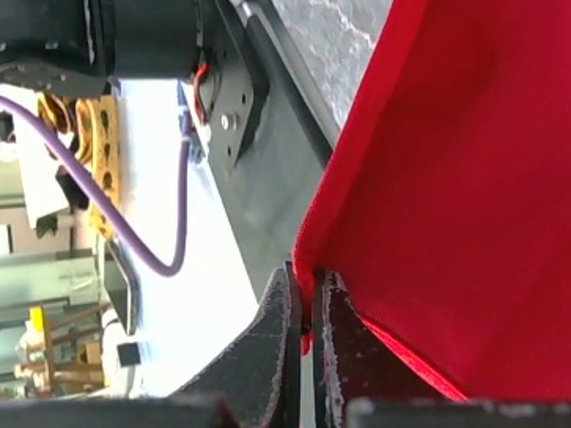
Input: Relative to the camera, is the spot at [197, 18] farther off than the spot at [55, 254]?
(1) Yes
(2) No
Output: (2)
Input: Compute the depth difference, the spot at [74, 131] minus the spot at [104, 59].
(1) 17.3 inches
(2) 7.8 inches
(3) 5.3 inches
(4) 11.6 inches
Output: (1)
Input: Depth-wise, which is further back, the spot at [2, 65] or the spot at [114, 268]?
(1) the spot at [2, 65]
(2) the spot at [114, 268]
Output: (2)
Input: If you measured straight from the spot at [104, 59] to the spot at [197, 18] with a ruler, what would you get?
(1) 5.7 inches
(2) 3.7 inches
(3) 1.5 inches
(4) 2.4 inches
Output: (4)
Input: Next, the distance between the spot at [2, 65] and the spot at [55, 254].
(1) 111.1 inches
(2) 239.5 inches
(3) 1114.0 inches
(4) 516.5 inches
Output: (2)
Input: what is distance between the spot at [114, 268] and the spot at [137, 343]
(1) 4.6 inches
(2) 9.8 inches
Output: (1)
